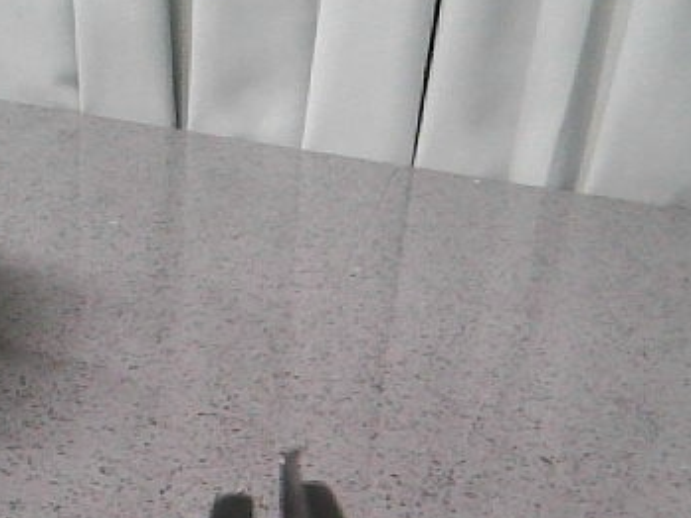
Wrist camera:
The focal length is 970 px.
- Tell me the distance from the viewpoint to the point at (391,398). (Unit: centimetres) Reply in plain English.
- 47.1 centimeters from the camera.
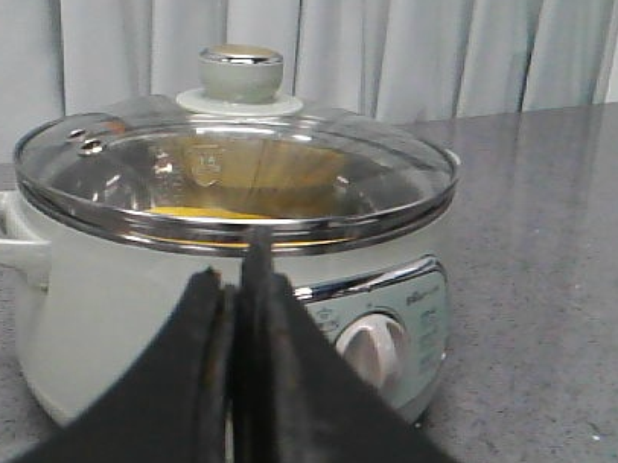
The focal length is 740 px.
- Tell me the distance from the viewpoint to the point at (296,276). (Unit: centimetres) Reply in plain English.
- 32.1 centimeters from the camera.
